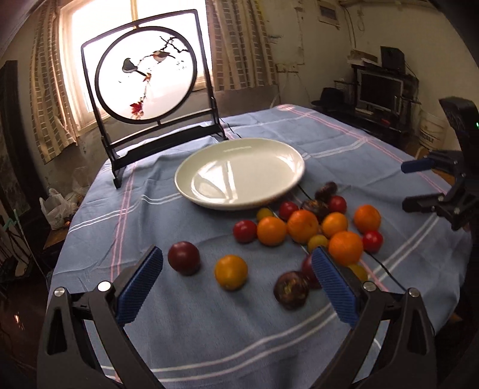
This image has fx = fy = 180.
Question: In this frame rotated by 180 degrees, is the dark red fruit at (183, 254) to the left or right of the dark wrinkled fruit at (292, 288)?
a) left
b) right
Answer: b) right

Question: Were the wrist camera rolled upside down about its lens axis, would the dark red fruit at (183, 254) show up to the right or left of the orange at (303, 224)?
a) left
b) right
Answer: b) right

